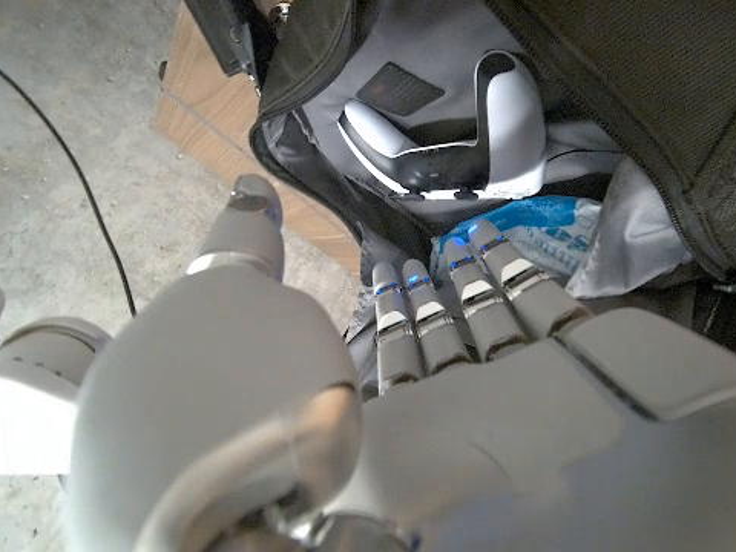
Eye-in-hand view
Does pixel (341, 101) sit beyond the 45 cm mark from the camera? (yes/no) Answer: no
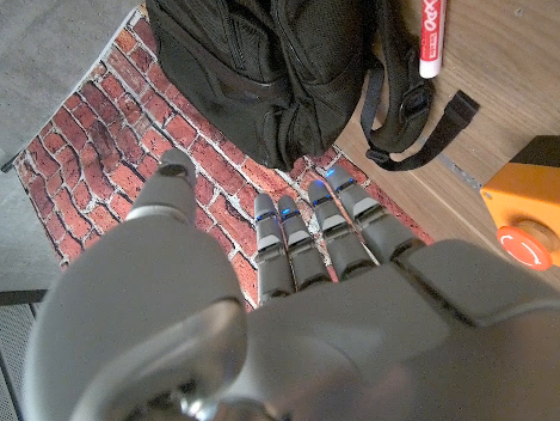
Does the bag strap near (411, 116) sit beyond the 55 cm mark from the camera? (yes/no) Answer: no
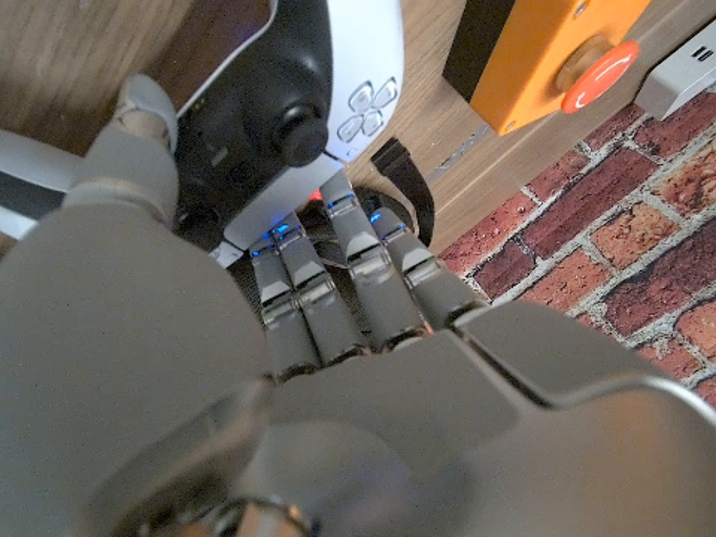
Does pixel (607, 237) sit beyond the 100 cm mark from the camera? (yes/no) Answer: no
